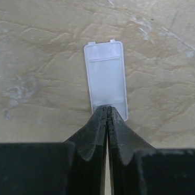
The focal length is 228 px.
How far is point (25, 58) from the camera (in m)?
0.137
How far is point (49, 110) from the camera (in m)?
0.149
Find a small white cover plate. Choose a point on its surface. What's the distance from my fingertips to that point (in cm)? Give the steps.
Where the fingertips would meet: pixel (107, 113), depth ~ 14.8 cm
Small white cover plate: pixel (106, 80), depth ~ 14.8 cm
Ahead = object depth - fingertip depth = 14.8 - 14.8 = 0.0 cm
Right of the fingertips ~ 0.0 cm
Down from the fingertips ~ -2.1 cm
Straight-line distance = sqrt(ahead**2 + right**2 + down**2) = sqrt(0.0**2 + 0.0**2 + (-2.1)**2) = 2.1 cm
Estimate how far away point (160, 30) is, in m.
0.144
